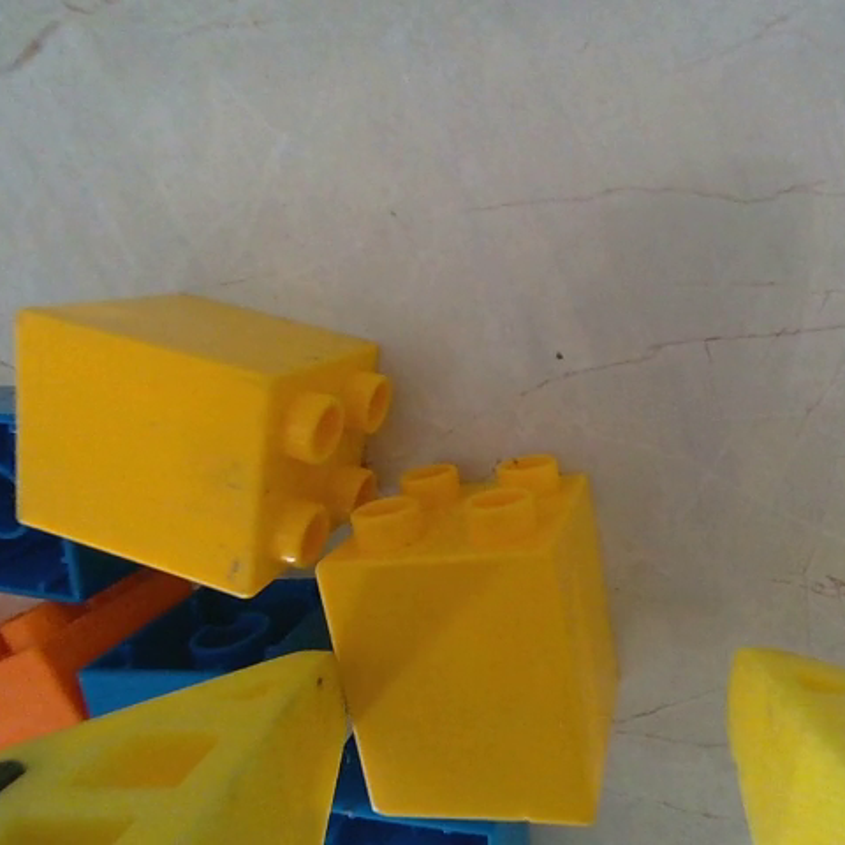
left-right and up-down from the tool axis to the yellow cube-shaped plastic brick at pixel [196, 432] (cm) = 4.3 left, 3.3 up
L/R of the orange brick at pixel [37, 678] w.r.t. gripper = left
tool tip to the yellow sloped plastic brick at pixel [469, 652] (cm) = 1.1
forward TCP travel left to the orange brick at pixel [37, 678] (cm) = 0.9
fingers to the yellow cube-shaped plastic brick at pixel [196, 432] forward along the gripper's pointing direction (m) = 0.010
